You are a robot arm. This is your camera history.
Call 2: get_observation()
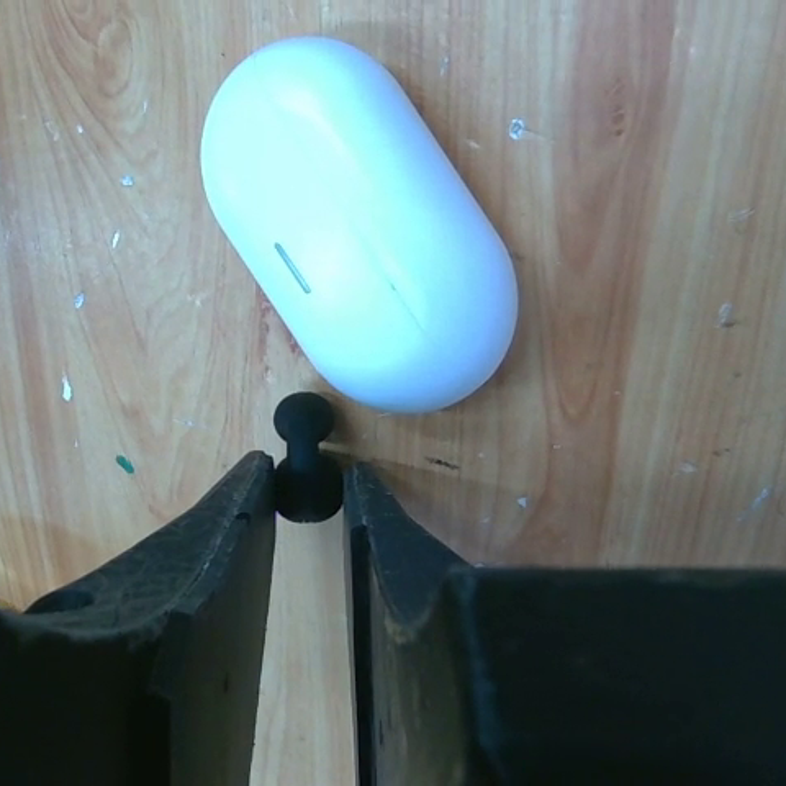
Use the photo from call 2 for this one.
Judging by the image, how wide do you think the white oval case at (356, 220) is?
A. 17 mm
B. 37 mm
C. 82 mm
B

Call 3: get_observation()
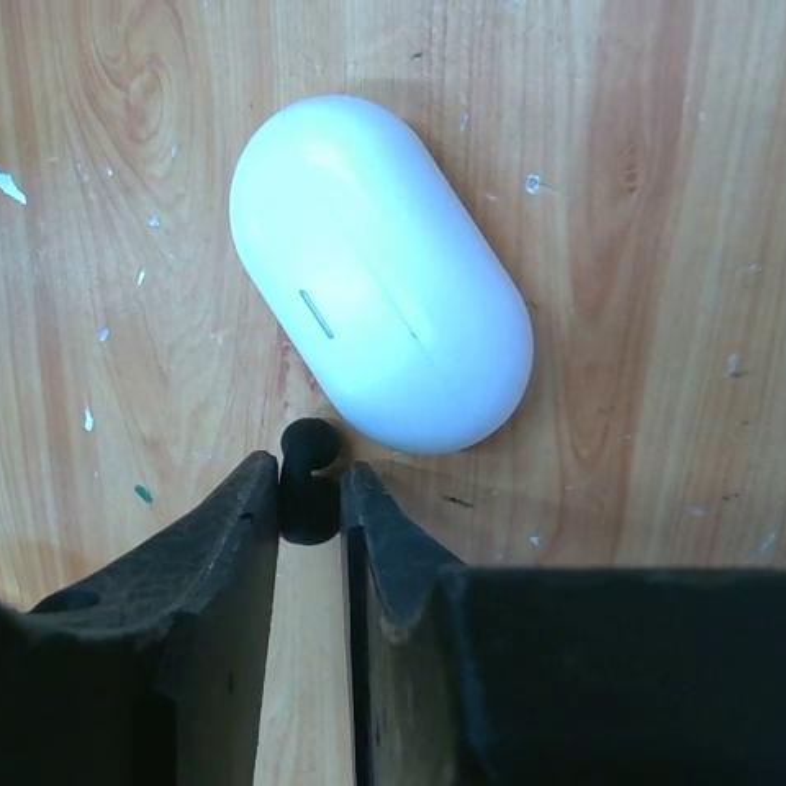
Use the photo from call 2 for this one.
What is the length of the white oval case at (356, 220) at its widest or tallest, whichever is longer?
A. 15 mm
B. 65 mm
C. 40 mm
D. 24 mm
B

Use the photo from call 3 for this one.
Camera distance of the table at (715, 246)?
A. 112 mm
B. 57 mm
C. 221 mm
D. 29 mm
A

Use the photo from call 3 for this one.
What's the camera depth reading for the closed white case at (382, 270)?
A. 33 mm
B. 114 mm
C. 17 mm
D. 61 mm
B

